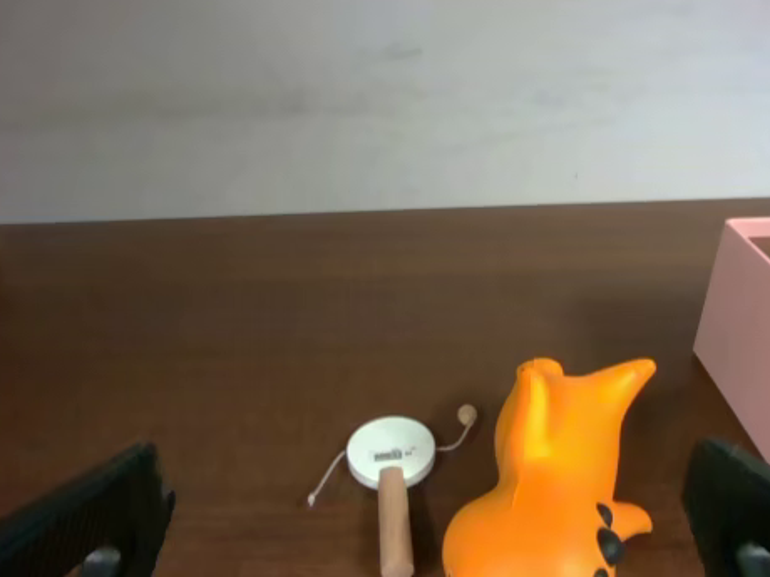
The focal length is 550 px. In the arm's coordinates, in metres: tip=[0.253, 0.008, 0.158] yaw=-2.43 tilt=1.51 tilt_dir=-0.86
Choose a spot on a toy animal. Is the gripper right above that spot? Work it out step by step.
Toy animal: at (554, 460)
Going straight down, the gripper lands: below the picture
Offset right in the picture ≈ 0.050 m
Offset up in the picture ≈ 0.097 m
Picture right, in the arm's axes = (cos(yaw), sin(yaw)) = (cos(-2.43), sin(-2.43)) = (-0.757, -0.653)
Picture up, in the arm's axes = (-sin(yaw), cos(yaw)) = (0.653, -0.757)
Move = offset right × picture right + offset up × picture up = 0.050 × (-0.757, -0.653) + 0.097 × (0.653, -0.757) = (0.025, -0.106) m
Target = tip + move = (0.253, 0.008) + (0.025, -0.106) = (0.278, -0.098) m
Distance to move = √(0.025² + (-0.106)²) = 0.109 m
Lined up (within 0.02 m)? 0.109 ≥ 0.02, so no
